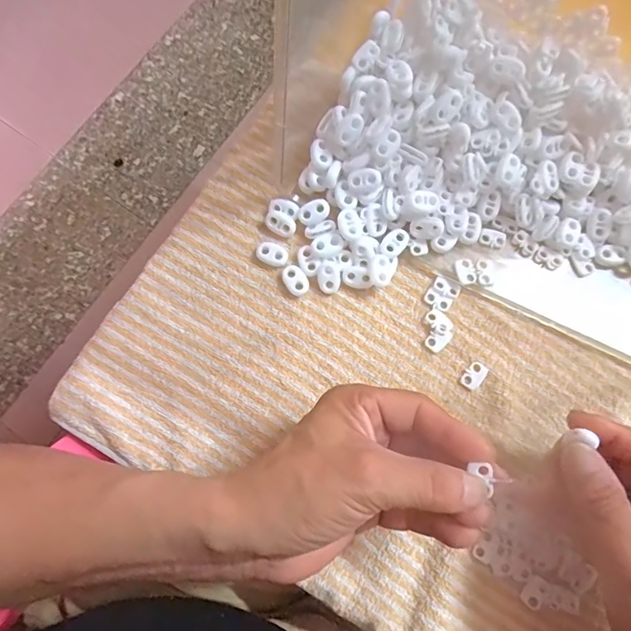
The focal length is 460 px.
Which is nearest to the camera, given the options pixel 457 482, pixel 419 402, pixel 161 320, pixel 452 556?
pixel 457 482

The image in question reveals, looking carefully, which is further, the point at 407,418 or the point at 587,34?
the point at 587,34

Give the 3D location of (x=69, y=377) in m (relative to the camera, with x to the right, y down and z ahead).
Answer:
(-0.163, 0.041, 0.308)

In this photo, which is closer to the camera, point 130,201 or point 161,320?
point 161,320

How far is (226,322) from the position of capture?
321mm

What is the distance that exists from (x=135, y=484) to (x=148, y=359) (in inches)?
4.12

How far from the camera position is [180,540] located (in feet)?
0.708

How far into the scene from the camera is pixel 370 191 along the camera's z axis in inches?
12.48

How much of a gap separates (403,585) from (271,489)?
13.6 centimetres

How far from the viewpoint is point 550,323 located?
319mm

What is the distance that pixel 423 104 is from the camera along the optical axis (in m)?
0.303

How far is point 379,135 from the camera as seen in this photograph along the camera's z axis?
30.4 cm

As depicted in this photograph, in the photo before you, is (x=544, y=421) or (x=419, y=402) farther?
(x=544, y=421)

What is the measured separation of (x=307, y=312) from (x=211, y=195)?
113 mm

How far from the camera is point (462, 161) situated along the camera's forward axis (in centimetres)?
31.1

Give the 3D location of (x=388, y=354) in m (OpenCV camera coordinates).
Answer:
(0.050, 0.026, 0.317)

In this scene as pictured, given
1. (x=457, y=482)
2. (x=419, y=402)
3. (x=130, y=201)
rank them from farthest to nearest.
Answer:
(x=130, y=201) > (x=419, y=402) > (x=457, y=482)

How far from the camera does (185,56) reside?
0.975 metres

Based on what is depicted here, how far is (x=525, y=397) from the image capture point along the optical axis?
0.311m

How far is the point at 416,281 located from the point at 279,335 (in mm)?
104

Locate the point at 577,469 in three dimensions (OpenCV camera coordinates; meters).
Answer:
(0.137, 0.081, 0.243)

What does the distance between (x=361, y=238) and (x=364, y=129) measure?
0.072 meters

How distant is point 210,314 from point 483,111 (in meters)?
0.227
